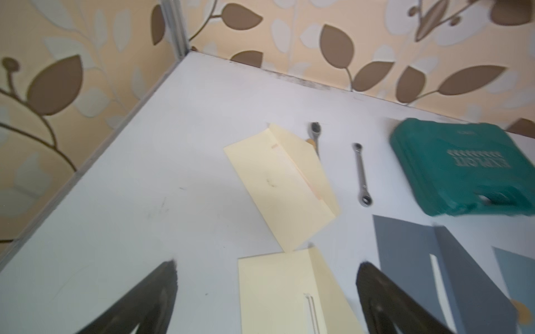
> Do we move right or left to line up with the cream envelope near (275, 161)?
right
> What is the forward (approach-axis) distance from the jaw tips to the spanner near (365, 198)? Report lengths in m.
around 0.224 m
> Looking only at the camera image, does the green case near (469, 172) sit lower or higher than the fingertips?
higher
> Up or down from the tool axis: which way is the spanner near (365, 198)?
down
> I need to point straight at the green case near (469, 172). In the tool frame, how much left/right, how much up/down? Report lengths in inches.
14.6 in to the right, 2.9 in down
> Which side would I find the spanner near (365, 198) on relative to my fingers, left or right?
right
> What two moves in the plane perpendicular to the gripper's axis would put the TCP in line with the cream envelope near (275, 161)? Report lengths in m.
0.018 m to the right, 0.073 m down
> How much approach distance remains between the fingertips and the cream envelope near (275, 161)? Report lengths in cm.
around 27.6 cm
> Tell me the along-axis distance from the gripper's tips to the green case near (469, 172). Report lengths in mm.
around 238 mm
